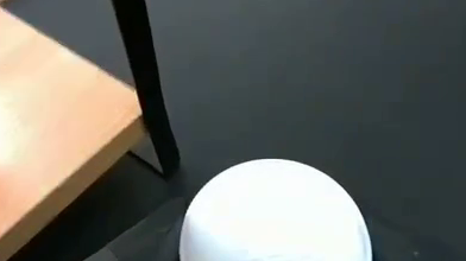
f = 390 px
fingertip distance (the white cap at (275, 249)): 1 in
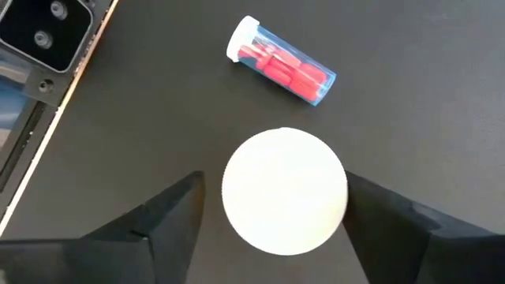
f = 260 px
fingertip distance (the white cap at (246, 31)): 4 in
